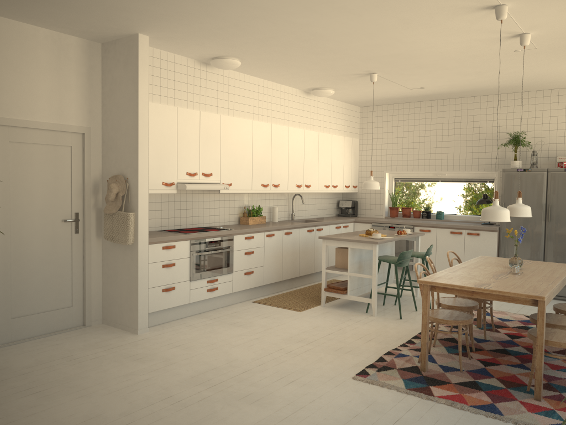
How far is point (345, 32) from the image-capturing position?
14.9 ft

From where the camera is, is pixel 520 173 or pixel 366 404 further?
pixel 520 173

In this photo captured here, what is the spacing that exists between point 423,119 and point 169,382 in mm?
6121

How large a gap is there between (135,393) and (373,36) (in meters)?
3.69

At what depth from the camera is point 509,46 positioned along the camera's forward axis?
491cm

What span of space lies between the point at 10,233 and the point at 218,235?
215cm

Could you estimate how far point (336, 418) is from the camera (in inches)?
123

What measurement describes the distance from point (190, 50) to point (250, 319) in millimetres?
2976

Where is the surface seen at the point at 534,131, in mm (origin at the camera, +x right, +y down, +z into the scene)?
(3645, -1123, 7112)

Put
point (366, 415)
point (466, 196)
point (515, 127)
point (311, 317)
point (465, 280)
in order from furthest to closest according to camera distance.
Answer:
point (466, 196) → point (515, 127) → point (311, 317) → point (465, 280) → point (366, 415)

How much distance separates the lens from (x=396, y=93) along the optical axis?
7485mm

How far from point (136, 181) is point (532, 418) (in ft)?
12.4

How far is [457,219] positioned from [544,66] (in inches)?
115

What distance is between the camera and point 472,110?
7619 millimetres

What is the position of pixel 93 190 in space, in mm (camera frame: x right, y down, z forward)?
(-1940, -187, 5022)

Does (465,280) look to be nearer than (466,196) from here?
Yes

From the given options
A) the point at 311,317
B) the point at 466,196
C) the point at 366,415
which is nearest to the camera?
the point at 366,415

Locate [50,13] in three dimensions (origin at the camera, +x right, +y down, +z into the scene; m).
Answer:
(-1.97, -1.65, 4.15)

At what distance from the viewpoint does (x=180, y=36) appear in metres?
4.73

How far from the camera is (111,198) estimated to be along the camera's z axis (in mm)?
4797

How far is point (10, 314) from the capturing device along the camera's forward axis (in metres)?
4.44

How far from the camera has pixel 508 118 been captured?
7.32 metres

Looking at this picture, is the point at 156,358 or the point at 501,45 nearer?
the point at 156,358
